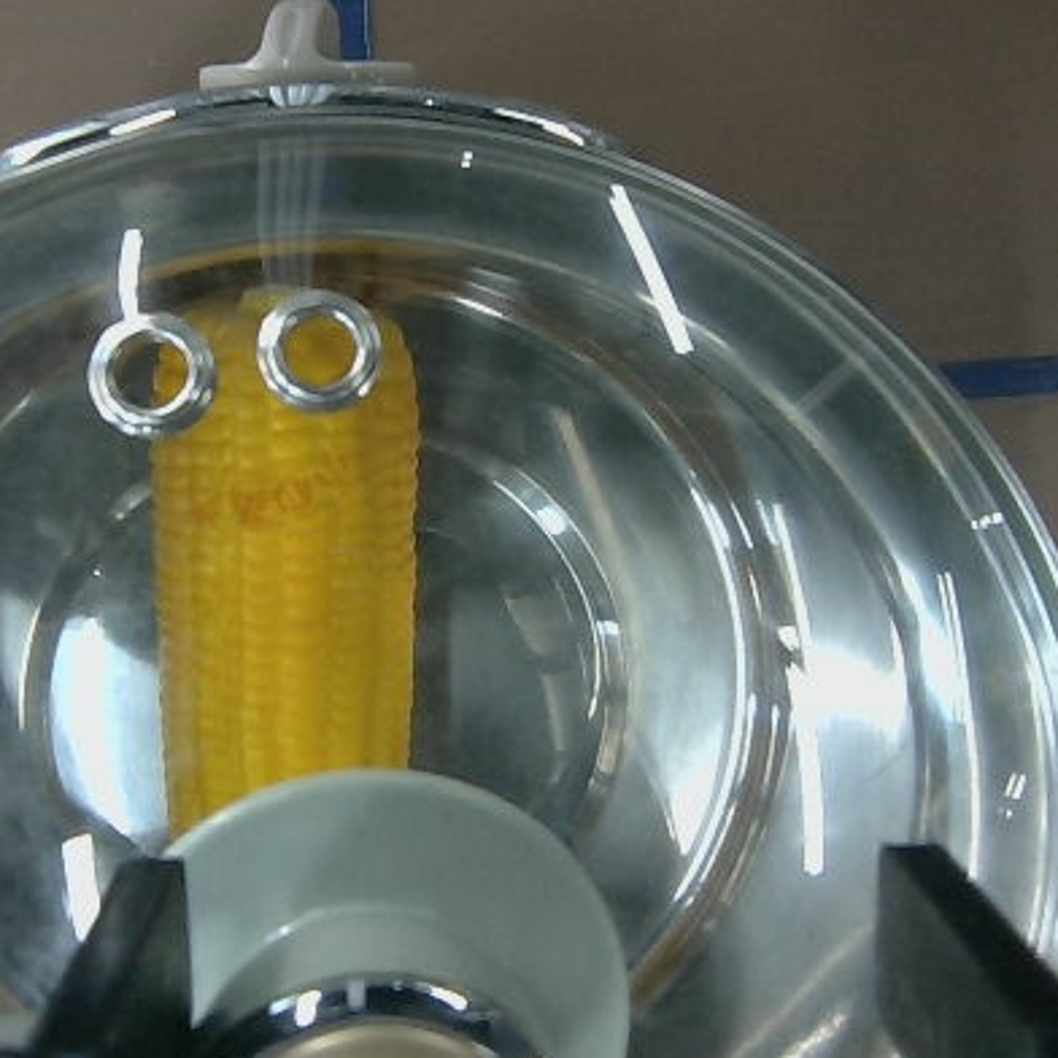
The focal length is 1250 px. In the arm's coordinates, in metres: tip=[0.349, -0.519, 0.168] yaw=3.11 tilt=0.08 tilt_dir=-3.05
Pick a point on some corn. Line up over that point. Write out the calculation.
Corn: at (282, 506)
Going straight down, the gripper lands at: (530, 887)
Offset right in the image ≈ -0.034 m
Offset up in the image ≈ 0.040 m
Image right, in the arm's axes = (cos(yaw), sin(yaw)) = (cos(3.11), sin(3.11)) = (-1.000, 0.032)
Image up, in the arm's axes = (-sin(yaw), cos(yaw)) = (-0.032, -1.000)
Move = offset right × image right + offset up × image up = -0.034 × (-1.000, 0.032) + 0.040 × (-0.032, -1.000) = (0.033, -0.041) m
New position = tip + move = (0.349, -0.519) + (0.033, -0.041) = (0.382, -0.560) m
Distance to move = √(0.033² + (-0.041)²) = 0.053 m
Lined up already (within 0.02 m)? 0.053 ≥ 0.02, so no
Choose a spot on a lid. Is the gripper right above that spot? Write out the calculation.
Lid: at (282, 433)
Going straight down, the gripper lands at: (530, 887)
Offset right in the image ≈ -0.034 m
Offset up in the image ≈ 0.053 m
Image right, in the arm's axes = (cos(yaw), sin(yaw)) = (cos(3.11), sin(3.11)) = (-1.000, 0.032)
Image up, in the arm's axes = (-sin(yaw), cos(yaw)) = (-0.032, -1.000)
Move = offset right × image right + offset up × image up = -0.034 × (-1.000, 0.032) + 0.053 × (-0.032, -1.000) = (0.032, -0.054) m
New position = tip + move = (0.349, -0.519) + (0.032, -0.054) = (0.381, -0.573) m
Distance to move = √(0.032² + (-0.054)²) = 0.063 m
Lined up (within 0.02 m)? 0.063 ≥ 0.02, so no
